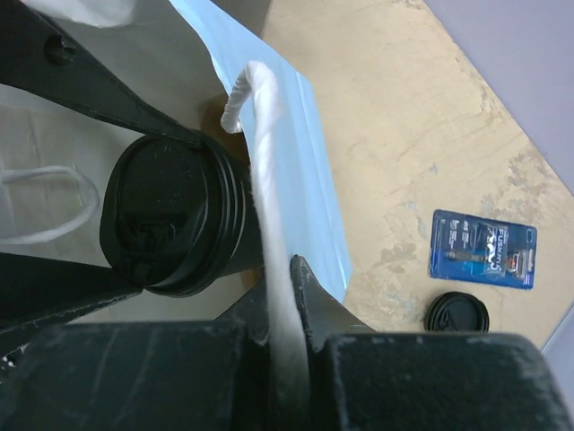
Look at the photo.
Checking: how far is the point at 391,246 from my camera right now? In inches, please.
20.2 inches.
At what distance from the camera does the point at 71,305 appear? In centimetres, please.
14.5 centimetres.
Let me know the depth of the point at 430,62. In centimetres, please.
54.9 centimetres.
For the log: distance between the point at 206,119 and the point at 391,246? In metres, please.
0.307 metres.
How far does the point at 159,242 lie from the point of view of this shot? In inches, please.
6.8 inches.
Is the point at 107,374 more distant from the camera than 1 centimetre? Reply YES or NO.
YES.
